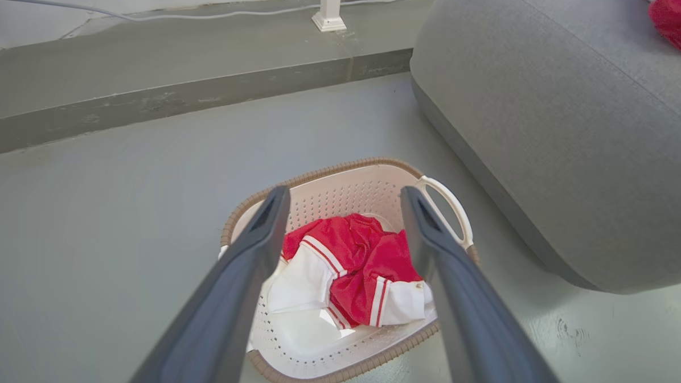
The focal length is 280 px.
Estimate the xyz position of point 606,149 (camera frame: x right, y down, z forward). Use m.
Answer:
(0.307, -0.048, 0.312)

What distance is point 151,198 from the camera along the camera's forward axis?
48.3 centimetres

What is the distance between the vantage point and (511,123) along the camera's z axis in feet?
1.32

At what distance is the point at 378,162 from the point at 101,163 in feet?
1.70

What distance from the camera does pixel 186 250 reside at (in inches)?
17.66

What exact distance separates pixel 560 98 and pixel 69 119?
2.624ft

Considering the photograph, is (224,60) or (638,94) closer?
(638,94)

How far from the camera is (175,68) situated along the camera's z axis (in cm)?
55.2

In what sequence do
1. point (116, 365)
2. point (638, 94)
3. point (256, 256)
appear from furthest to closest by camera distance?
point (116, 365) > point (638, 94) > point (256, 256)

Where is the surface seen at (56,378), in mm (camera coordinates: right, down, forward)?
(-374, 248, 344)

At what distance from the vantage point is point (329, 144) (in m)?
0.59

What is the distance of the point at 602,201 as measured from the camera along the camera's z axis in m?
0.33

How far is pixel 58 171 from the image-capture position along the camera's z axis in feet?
1.59

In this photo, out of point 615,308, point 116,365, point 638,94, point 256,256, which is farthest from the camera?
point 615,308

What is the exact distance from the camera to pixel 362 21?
0.74m

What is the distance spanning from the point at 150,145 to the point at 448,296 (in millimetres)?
630

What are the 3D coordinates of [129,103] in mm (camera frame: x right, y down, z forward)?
(-410, -171, 518)

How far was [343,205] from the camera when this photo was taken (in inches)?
18.10

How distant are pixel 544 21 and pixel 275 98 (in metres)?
0.52

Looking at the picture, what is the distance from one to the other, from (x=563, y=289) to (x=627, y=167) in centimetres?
29.4

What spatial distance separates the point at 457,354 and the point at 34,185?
702 millimetres

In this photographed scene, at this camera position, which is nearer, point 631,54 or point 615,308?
point 631,54
